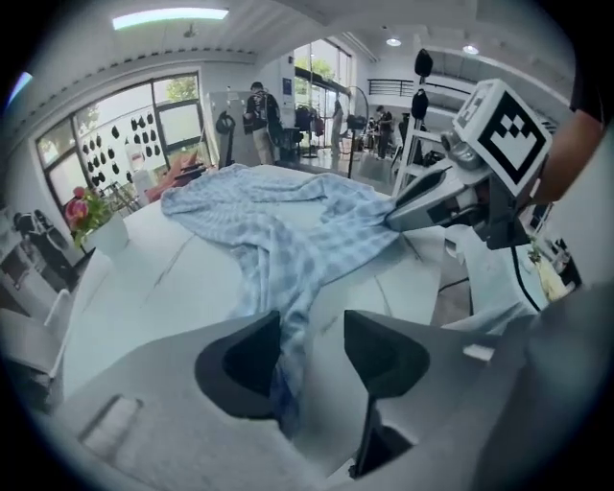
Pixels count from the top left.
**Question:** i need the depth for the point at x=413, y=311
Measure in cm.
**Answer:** 11.0

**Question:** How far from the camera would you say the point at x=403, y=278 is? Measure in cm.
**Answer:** 13.7

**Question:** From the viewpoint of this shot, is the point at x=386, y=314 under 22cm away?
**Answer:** yes

